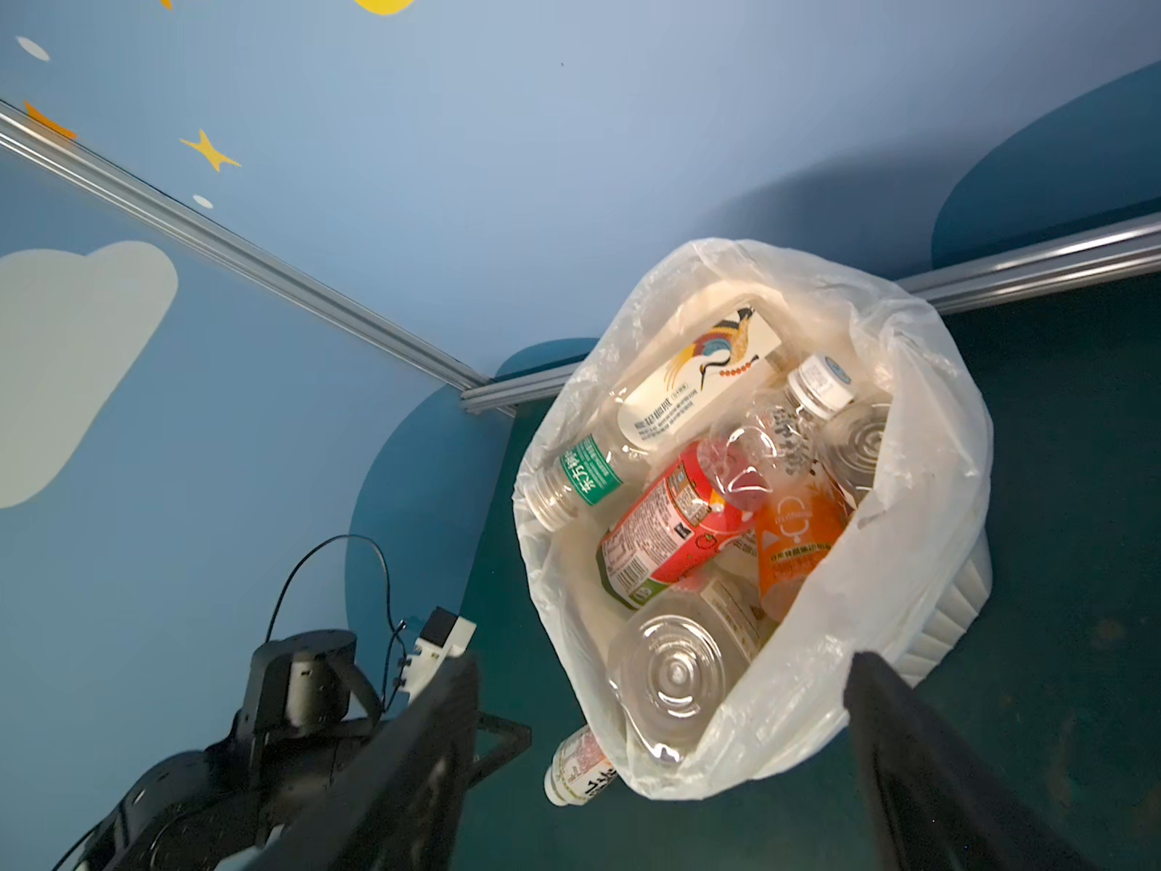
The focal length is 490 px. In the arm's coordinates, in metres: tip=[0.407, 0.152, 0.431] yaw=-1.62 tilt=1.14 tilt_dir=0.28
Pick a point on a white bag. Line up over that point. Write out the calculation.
White bag: pixel (895, 594)
Spot straight below the gripper: (965, 743)
Error right in the image ≈ 0.025 m (measured parallel to the ground, though from here the point appears left of the landing spot)
Error up in the image ≈ 0.042 m
Image right, in the arm's axes = (cos(yaw), sin(yaw)) = (cos(-1.62), sin(-1.62)) = (-0.049, -0.999)
Image up, in the arm's axes = (-sin(yaw), cos(yaw)) = (0.999, -0.049)
Move = error right × image right + error up × image up = 0.025 × (-0.049, -0.999) + 0.042 × (0.999, -0.049) = (0.041, -0.027) m
New position = tip + move = (0.407, 0.152) + (0.041, -0.027) = (0.448, 0.125) m
Distance to move = √(0.041² + (-0.027)²) = 0.049 m
Lined up before the move (within 0.02 m)? 0.049 ≥ 0.02, so no
